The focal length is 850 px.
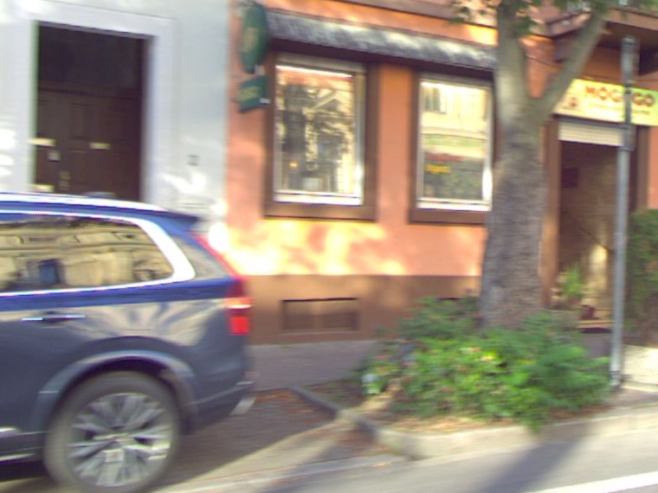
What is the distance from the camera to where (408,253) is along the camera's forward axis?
11.1 meters

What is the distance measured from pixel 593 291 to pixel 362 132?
5066 millimetres

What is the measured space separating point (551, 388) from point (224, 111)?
5.02m

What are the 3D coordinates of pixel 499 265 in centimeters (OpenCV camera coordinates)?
(151, 17, 747)

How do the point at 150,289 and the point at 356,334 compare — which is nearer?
the point at 150,289

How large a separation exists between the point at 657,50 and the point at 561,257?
12.0 ft

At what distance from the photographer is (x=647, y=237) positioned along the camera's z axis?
8127 millimetres

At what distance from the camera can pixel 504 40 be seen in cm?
765

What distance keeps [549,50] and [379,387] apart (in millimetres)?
6470

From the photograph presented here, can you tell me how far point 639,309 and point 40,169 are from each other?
24.7 feet

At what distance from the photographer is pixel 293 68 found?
10657 mm

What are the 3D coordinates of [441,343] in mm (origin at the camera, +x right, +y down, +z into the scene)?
(938, 778, 7041)

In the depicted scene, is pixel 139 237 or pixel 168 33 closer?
pixel 139 237

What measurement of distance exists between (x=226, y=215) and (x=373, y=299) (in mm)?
2178

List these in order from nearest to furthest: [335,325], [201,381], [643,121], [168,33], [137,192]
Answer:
[201,381], [168,33], [335,325], [137,192], [643,121]

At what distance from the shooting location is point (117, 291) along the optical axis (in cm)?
536

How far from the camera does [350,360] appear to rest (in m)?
9.39

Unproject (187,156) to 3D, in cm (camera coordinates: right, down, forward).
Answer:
(-159, -98, 986)

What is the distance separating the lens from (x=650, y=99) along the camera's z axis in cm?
1257

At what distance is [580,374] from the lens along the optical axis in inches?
279

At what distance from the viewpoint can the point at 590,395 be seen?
7.38 m

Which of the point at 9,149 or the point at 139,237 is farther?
the point at 9,149

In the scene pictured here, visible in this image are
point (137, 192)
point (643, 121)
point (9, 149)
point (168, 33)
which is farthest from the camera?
point (643, 121)
